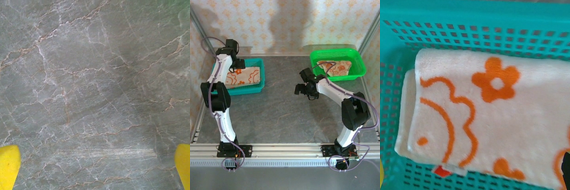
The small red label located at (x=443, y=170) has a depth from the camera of 0.22 m.
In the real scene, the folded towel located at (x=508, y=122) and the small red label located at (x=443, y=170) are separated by 0.10 m, point to point.
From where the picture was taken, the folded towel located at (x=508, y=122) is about 0.20 m away.
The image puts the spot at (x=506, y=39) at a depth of 0.17 m.
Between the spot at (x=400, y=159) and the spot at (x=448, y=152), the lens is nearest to the spot at (x=448, y=152).
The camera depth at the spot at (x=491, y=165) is 0.20 m.
